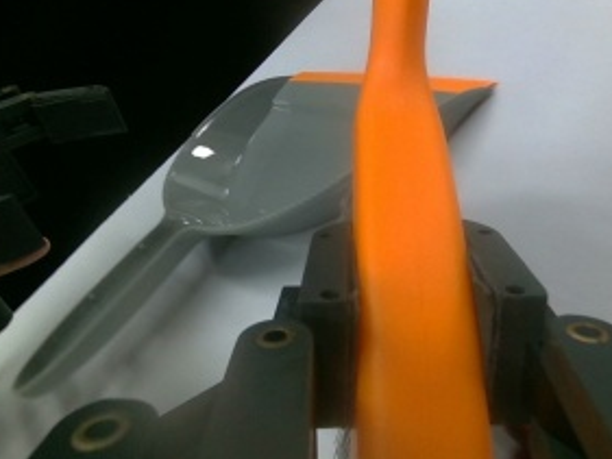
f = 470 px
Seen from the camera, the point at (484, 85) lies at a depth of 22.6 cm.
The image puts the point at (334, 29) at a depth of 39.3 cm.
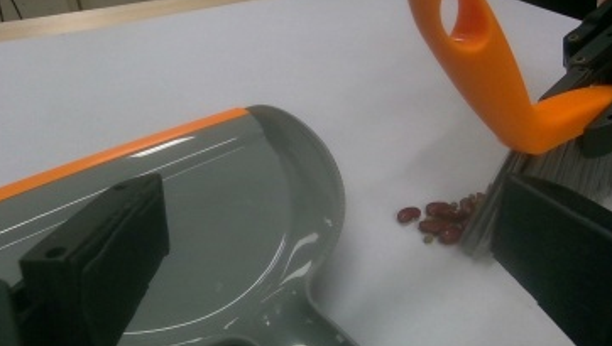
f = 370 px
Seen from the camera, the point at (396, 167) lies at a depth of 24.2 cm.
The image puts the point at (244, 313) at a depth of 15.7 cm.
